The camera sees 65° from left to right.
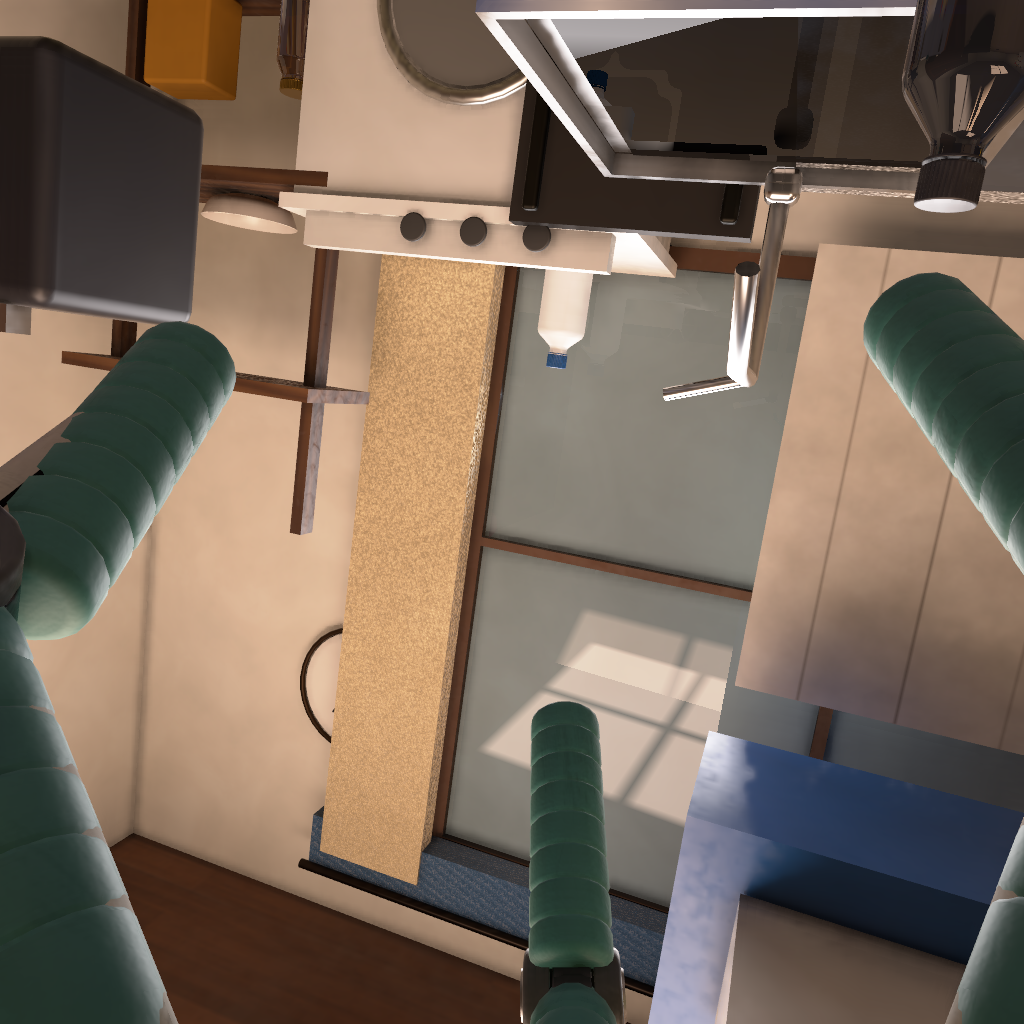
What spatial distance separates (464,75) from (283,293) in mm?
1023

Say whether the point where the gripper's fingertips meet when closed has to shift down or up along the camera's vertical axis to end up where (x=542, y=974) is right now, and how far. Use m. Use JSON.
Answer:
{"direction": "down", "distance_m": 0.077}

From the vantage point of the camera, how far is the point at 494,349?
210.2 centimetres

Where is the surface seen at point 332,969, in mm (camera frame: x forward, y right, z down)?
(2305, -516, 1316)

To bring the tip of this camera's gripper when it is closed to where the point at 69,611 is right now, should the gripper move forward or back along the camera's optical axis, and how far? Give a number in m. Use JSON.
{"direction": "back", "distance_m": 0.052}

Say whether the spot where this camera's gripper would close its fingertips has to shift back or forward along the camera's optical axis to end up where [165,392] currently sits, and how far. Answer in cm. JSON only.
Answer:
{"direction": "back", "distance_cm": 3.2}

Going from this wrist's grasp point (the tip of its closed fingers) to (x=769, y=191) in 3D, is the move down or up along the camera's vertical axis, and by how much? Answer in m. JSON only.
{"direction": "up", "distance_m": 0.454}

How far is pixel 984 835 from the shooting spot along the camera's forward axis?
1.32 meters

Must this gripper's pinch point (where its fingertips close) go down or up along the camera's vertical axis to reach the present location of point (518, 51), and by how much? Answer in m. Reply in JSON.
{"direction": "up", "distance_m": 0.489}

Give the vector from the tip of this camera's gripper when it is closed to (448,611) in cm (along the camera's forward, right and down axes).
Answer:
(202.5, -17.7, 27.0)

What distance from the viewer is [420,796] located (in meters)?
2.25

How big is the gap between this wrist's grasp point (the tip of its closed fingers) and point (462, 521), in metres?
1.99

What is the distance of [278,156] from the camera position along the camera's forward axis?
2.31 meters

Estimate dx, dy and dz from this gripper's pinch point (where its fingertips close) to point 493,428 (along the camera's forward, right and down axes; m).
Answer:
(2.035, -0.056, -0.224)

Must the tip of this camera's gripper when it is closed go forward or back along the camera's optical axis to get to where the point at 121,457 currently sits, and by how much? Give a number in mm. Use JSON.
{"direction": "back", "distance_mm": 42}

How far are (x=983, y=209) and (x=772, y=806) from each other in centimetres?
137.1

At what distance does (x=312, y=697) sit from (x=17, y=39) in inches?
72.40

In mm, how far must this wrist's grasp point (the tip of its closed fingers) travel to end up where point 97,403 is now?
67

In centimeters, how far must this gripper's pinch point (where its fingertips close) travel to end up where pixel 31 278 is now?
123.0

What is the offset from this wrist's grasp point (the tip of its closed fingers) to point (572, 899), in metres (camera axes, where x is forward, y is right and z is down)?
(0.002, 0.004, 0.066)
